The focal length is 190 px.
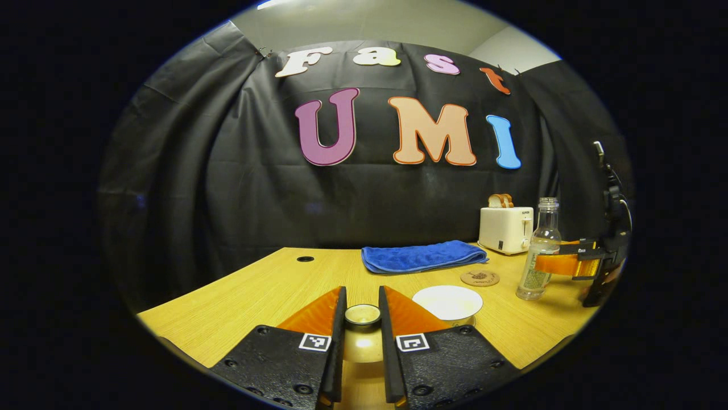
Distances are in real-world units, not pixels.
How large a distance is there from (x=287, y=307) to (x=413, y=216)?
1.735ft

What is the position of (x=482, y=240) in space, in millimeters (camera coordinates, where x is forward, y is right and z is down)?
(569, 450, 140)

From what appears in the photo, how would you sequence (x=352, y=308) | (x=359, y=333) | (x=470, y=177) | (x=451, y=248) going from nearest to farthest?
(x=359, y=333) → (x=352, y=308) → (x=451, y=248) → (x=470, y=177)

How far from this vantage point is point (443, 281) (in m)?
0.33

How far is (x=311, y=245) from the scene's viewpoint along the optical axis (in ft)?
2.23

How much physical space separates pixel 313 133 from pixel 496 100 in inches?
35.49

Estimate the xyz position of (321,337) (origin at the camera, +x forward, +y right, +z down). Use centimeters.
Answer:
(6.2, -1.9, 6.8)

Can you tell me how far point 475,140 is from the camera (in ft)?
1.96

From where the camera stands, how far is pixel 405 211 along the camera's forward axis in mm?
641

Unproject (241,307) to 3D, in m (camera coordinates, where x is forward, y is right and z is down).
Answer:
(0.199, -0.193, 0.179)

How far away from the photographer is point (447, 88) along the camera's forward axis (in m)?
0.59

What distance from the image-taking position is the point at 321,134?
617mm

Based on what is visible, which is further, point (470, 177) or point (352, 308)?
point (470, 177)

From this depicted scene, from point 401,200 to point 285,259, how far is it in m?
0.45

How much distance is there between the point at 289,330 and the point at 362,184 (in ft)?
1.99

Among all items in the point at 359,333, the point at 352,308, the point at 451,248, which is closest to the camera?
the point at 359,333

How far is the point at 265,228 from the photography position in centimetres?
63.7

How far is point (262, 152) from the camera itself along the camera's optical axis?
0.62 metres

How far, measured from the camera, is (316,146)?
0.63 metres

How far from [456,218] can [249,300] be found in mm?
690

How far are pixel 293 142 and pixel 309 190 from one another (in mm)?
233

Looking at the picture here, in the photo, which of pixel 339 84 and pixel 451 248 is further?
pixel 339 84
